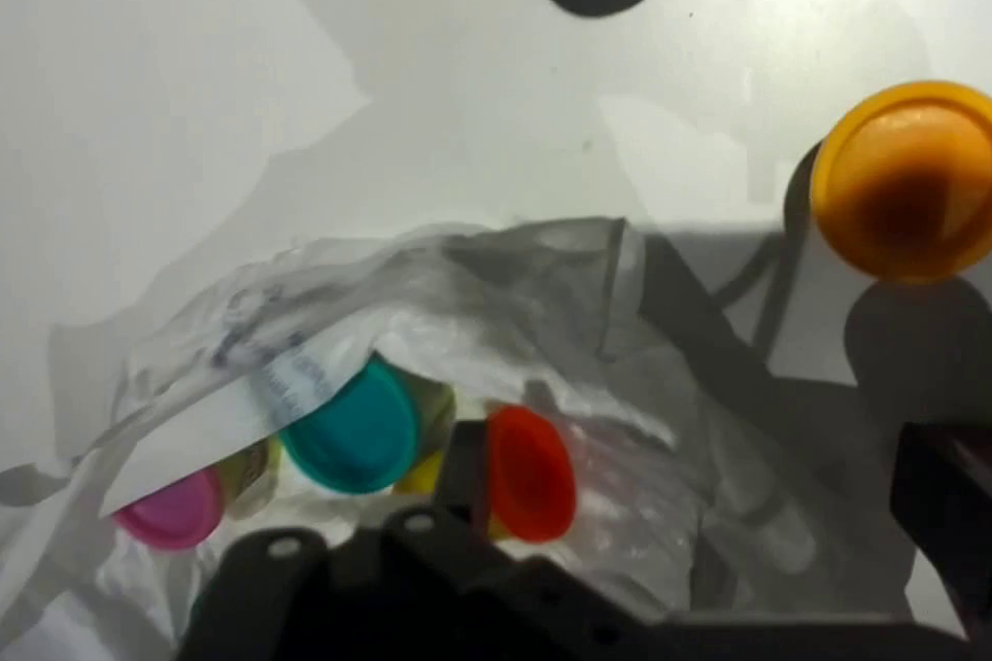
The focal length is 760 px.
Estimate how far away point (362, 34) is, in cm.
27.0
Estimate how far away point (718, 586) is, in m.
0.261
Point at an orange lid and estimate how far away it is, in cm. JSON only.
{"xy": [920, 180], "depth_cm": 19.5}
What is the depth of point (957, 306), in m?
0.251
